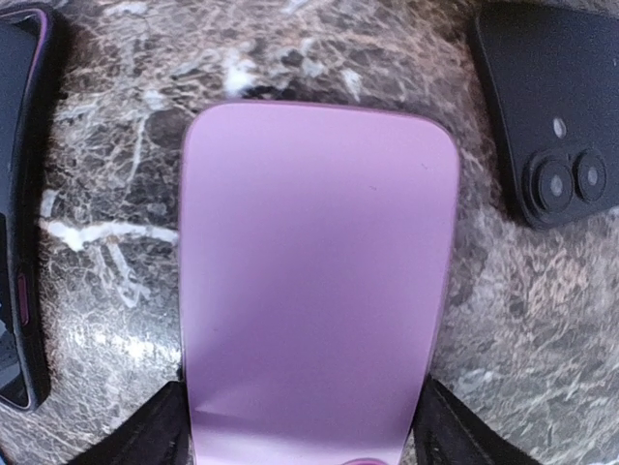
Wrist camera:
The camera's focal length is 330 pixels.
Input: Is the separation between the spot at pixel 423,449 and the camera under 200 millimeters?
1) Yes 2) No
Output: 1
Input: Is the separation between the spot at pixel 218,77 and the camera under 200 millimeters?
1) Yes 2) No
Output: 1
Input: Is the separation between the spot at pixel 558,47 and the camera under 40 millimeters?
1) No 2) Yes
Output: 1
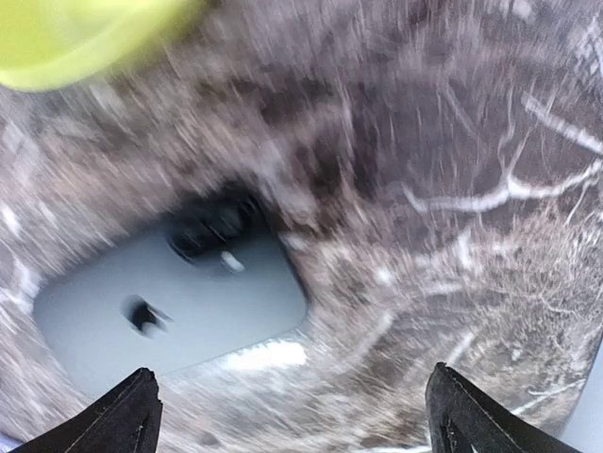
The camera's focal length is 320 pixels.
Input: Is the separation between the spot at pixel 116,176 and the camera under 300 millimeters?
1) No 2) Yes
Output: 2
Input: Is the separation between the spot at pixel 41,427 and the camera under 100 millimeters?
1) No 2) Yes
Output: 1
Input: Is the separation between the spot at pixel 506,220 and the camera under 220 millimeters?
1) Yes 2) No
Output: 1
